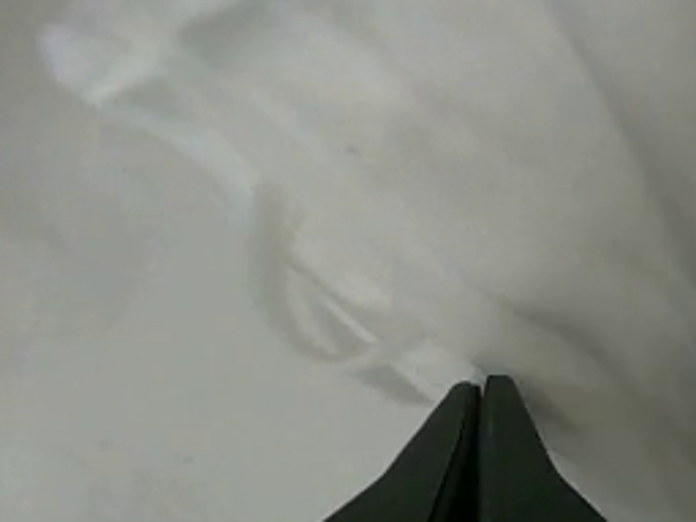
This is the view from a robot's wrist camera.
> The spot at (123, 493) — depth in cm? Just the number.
27.2
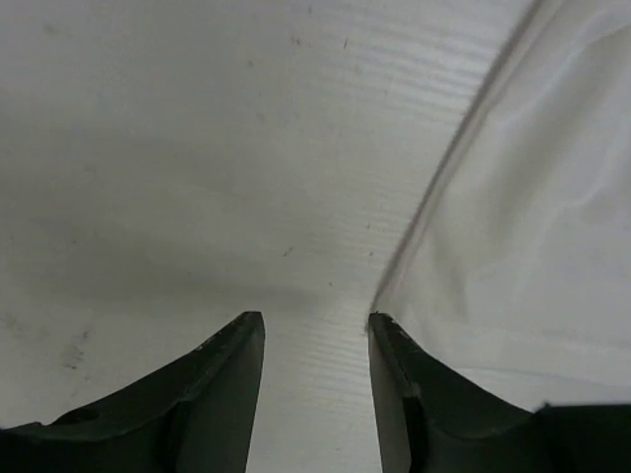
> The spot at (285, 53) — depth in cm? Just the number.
16.4
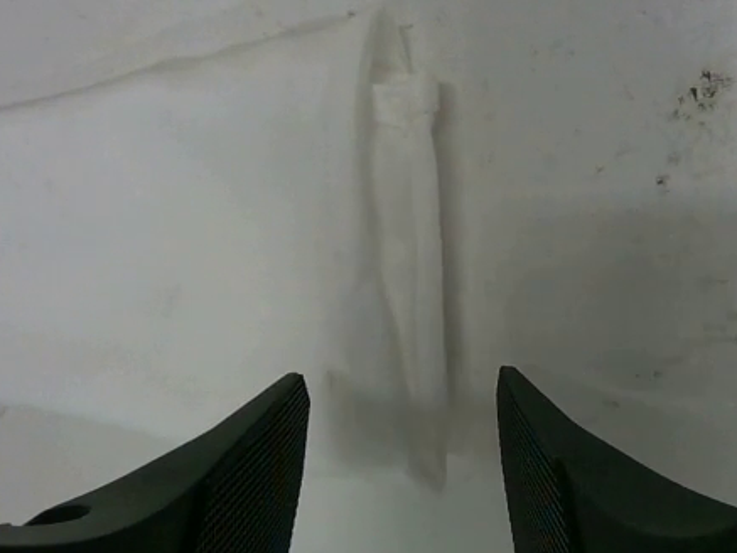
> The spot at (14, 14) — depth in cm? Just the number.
25.3
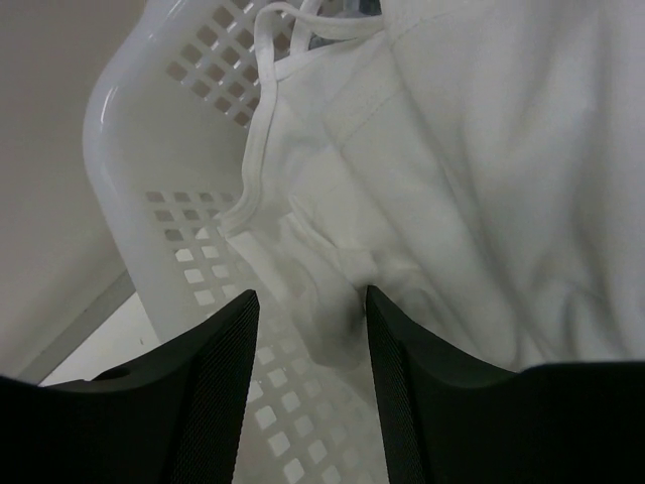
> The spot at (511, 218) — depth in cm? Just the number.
9.9
